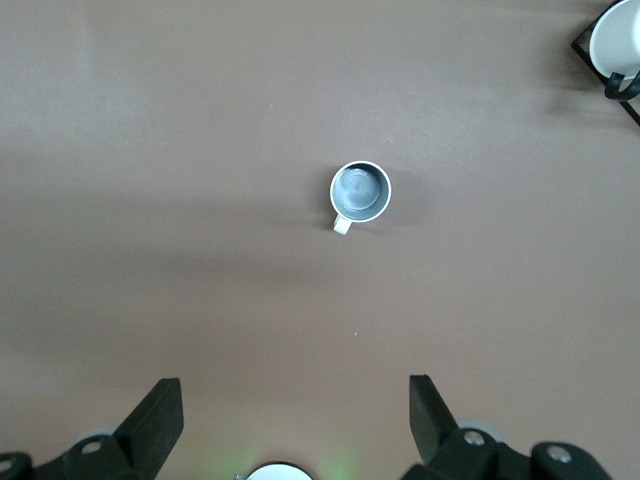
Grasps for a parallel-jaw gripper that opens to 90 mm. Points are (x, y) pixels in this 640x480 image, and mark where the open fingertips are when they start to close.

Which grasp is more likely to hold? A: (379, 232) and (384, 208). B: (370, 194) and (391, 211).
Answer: B

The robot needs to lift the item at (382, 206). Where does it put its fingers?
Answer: [[369, 200], [384, 215]]

